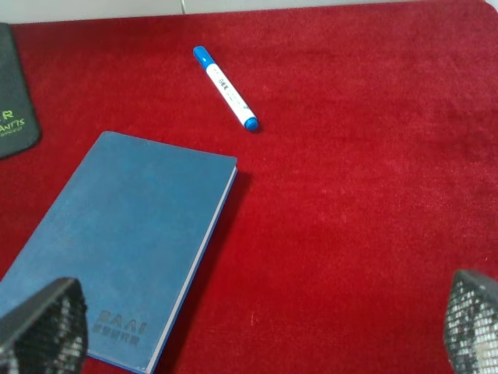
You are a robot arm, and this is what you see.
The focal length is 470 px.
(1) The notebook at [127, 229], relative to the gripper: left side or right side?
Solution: Left.
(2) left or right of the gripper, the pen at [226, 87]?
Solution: Left.
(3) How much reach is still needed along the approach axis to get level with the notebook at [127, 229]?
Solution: 28 centimeters.
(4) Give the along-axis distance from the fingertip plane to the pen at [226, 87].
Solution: 44 centimeters.
